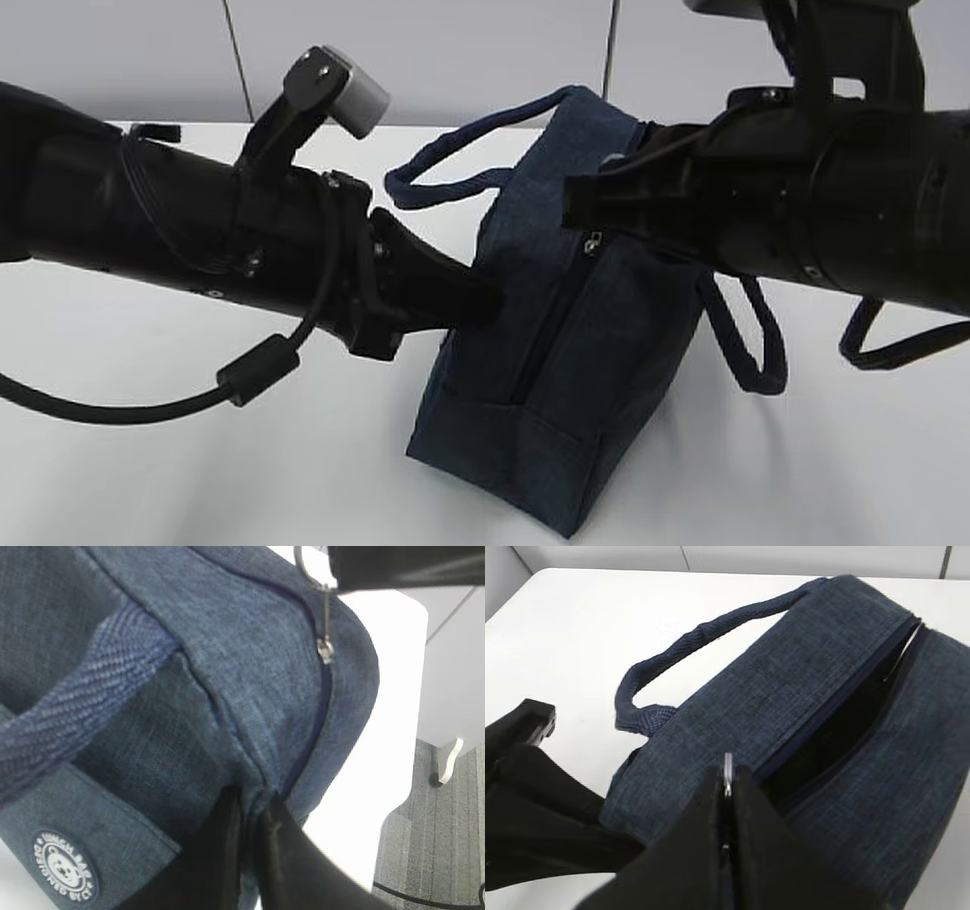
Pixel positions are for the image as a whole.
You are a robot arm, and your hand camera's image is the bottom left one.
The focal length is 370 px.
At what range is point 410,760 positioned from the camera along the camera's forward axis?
1.237 feet

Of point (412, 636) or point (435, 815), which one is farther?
point (435, 815)

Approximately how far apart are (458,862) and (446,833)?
0.093 meters

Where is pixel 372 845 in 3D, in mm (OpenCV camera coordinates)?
(105, 105, 303)

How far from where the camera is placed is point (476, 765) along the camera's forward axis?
143.9 centimetres

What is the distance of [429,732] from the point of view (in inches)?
52.28

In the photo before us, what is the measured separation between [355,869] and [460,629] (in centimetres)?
91.8

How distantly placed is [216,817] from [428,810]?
1352mm

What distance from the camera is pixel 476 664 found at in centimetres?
104.5

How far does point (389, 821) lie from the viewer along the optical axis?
1.182 metres

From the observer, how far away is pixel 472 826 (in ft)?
4.137

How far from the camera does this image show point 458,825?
4.095 ft

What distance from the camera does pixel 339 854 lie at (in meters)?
0.288

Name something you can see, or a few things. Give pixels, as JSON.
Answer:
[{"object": "zipper slider", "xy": [326, 649]}]

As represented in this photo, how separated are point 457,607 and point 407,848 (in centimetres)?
70.8

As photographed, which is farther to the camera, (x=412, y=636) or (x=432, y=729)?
(x=432, y=729)

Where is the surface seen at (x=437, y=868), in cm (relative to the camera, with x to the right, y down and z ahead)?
(58.8, 46.2, 113.4)

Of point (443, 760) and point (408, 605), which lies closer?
point (408, 605)
